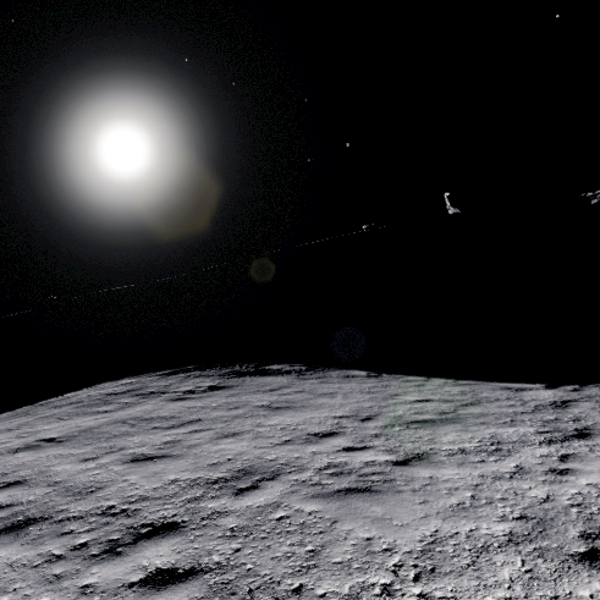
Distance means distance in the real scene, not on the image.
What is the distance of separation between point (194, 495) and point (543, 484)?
15.8 feet

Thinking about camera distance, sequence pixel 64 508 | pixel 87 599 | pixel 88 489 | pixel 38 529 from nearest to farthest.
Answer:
pixel 87 599, pixel 38 529, pixel 64 508, pixel 88 489

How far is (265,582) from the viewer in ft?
11.9

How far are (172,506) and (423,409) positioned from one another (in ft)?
21.5

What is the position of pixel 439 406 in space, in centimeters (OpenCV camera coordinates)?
(358, 283, 1002)

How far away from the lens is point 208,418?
1061 centimetres

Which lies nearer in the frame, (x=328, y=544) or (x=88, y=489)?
(x=328, y=544)

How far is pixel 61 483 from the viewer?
676cm

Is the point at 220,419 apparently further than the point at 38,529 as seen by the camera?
Yes

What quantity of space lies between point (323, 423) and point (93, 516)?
509cm

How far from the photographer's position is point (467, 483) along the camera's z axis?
539 centimetres

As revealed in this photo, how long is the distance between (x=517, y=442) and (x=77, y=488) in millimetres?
7592

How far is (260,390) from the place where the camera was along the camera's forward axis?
1365cm

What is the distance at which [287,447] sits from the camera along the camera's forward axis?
7573mm

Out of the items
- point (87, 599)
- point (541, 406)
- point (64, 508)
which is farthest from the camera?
point (541, 406)

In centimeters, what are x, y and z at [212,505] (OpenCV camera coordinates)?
(-121, 287, 532)

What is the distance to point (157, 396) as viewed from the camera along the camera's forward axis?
561 inches

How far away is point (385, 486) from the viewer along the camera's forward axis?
18.0ft

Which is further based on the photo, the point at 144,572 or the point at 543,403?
the point at 543,403

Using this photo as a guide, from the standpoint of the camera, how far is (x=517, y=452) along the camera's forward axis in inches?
253

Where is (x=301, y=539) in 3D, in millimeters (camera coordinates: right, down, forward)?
(13, 2681, 4276)

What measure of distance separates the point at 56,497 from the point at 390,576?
5414mm

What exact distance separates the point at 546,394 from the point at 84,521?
1081 centimetres
